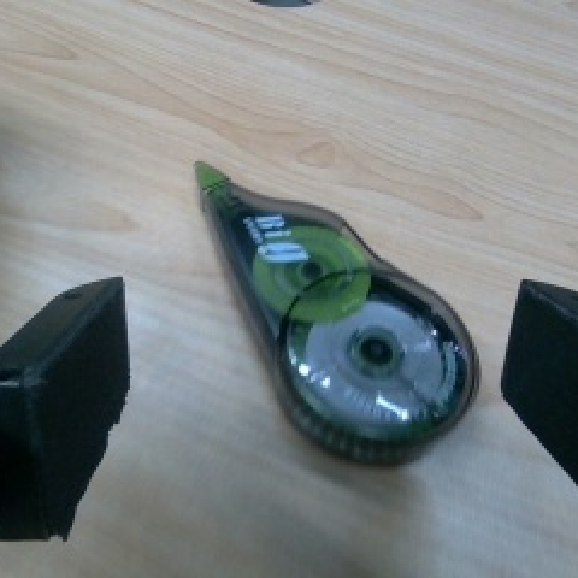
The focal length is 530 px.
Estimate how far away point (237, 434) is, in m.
0.125
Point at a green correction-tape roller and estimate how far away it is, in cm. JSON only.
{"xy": [338, 326], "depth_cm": 12.7}
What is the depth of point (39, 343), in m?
0.073
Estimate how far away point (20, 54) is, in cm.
20.3
